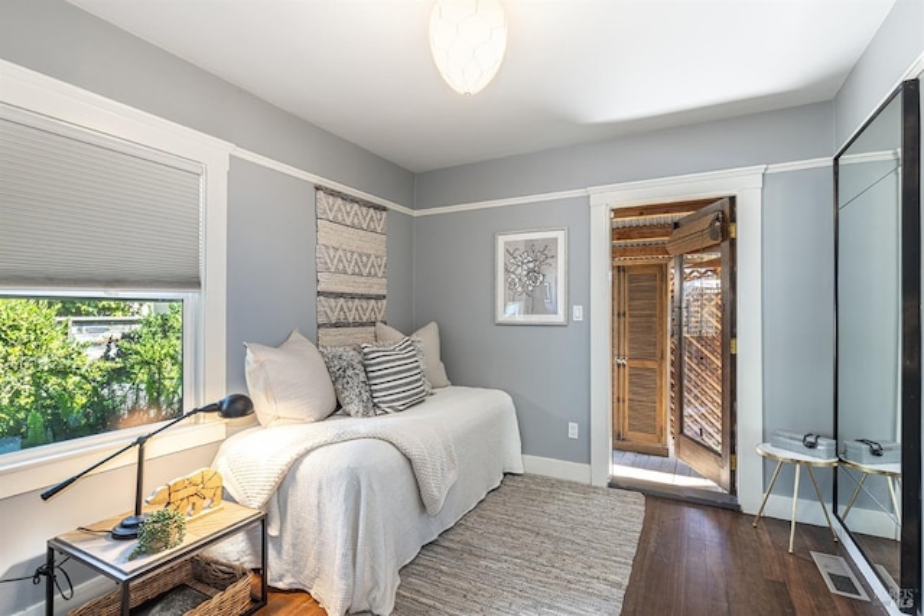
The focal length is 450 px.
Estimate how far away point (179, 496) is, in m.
1.820
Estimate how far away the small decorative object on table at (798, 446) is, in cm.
247.0
